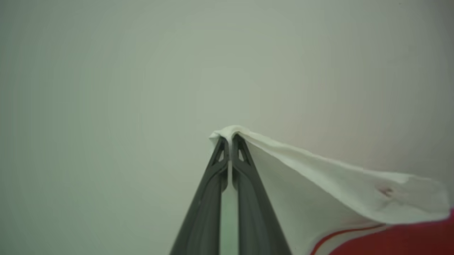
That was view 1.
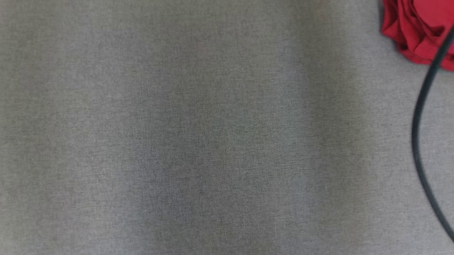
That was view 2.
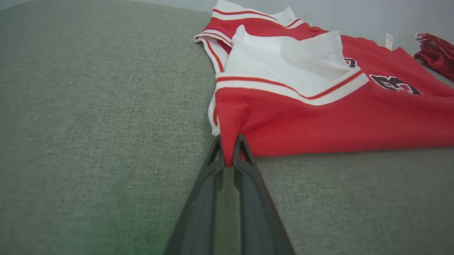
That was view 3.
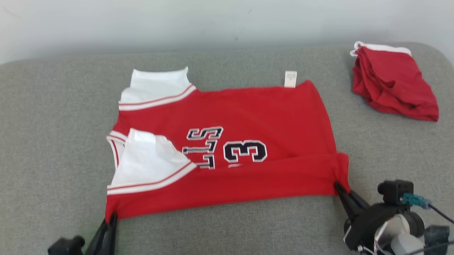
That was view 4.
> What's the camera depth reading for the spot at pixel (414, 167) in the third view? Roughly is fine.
5 inches
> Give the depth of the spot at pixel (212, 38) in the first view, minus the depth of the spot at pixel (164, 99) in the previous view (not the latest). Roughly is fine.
8 inches
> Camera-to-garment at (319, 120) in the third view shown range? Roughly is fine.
5 inches
